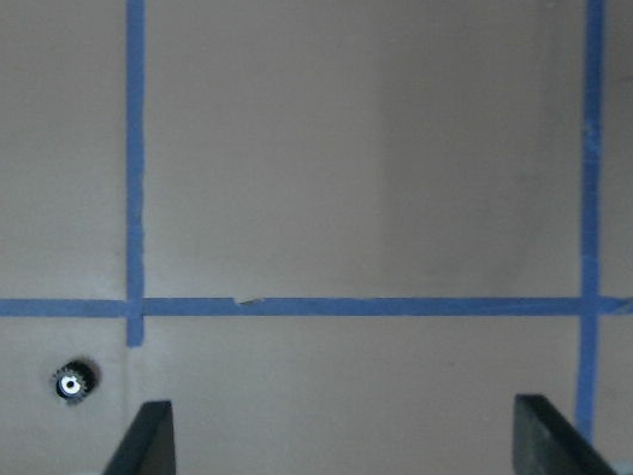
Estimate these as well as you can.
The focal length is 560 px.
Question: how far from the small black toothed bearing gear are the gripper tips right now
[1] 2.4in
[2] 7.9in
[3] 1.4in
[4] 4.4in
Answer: 2

